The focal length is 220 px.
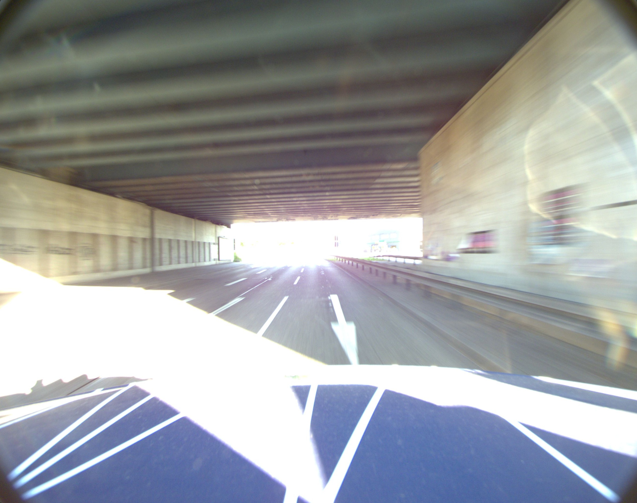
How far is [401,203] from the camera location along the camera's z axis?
1657 centimetres

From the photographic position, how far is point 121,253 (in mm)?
12960

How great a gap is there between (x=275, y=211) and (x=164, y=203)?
8.12 metres

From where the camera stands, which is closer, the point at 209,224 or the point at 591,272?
the point at 591,272

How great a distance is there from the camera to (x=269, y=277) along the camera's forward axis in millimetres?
14801

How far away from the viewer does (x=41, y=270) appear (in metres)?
9.22

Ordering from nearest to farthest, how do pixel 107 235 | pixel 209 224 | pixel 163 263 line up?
pixel 107 235
pixel 163 263
pixel 209 224

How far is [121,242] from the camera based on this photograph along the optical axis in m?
13.0

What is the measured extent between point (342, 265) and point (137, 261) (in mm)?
15234

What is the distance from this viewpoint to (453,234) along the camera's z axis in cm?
565

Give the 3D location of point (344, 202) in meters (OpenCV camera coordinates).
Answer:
(1.78, -3.71, 16.15)

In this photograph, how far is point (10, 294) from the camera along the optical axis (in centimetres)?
828

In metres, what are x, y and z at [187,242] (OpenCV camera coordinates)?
(-11.54, -0.98, 19.54)

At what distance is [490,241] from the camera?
4489 mm

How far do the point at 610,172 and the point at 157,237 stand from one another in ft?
65.5

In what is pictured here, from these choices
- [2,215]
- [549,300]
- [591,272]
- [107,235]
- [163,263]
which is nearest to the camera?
[591,272]

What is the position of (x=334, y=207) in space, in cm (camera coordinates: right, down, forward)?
(118, -376, 1793)

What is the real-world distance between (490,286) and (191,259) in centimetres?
2157

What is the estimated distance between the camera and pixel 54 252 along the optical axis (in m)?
9.70

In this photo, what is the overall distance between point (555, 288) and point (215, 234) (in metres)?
26.7

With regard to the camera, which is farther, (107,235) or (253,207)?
(253,207)

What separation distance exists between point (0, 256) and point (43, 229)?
166 centimetres

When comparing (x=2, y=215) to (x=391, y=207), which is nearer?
(x=2, y=215)
